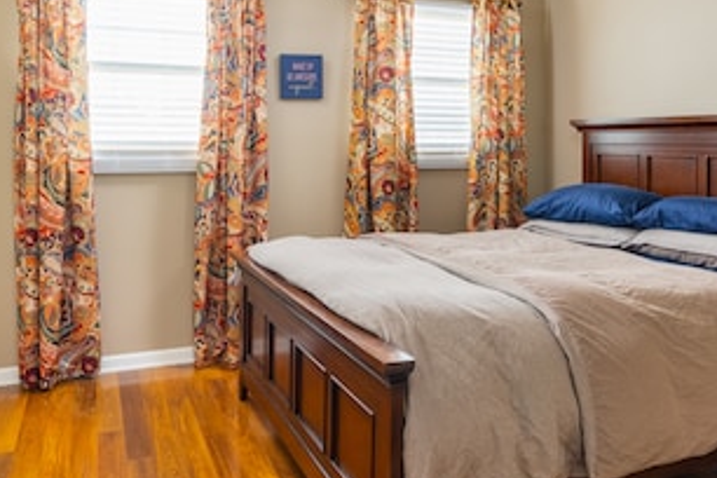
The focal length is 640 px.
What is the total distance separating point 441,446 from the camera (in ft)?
5.99

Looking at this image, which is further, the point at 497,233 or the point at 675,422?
the point at 497,233

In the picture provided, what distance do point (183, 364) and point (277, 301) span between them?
1.44 meters

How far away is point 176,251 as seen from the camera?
12.4 ft

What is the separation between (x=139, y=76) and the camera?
359 cm

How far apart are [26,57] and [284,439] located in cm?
231

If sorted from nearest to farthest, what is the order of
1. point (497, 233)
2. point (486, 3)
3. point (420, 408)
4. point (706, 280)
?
point (420, 408) < point (706, 280) < point (497, 233) < point (486, 3)

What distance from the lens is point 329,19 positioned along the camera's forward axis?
3922 mm

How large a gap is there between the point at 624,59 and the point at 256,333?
282 centimetres

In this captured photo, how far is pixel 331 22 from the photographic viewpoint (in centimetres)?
393

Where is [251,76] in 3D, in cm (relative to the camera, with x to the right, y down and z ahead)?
(-63, -97, 369)

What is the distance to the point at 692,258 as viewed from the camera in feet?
9.46

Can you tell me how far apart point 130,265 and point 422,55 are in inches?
90.3

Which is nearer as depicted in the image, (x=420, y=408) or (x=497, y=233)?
(x=420, y=408)

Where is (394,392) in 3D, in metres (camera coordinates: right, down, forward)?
(0.09, 0.40, 1.81)

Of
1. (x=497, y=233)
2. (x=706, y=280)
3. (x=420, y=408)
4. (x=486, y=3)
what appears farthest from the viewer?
(x=486, y=3)

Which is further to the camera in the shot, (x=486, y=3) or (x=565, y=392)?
(x=486, y=3)

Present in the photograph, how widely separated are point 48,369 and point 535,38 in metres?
3.79

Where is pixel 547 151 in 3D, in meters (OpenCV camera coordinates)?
(1.38, -0.67, 4.73)

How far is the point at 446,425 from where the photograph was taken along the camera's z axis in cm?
184

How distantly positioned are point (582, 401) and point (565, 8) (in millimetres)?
3284

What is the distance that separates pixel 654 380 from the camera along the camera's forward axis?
6.94 feet

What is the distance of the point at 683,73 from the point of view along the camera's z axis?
11.9 feet
